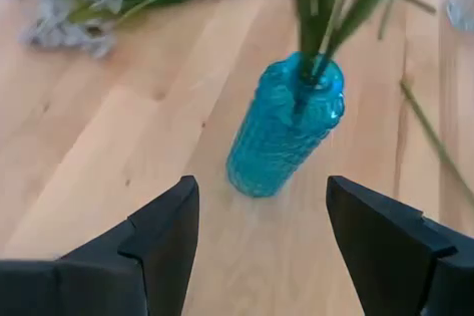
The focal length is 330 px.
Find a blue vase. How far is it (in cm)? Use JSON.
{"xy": [295, 113], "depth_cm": 19.1}
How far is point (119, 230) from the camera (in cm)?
6.8
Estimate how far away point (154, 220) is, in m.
0.072
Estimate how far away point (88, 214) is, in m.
0.247
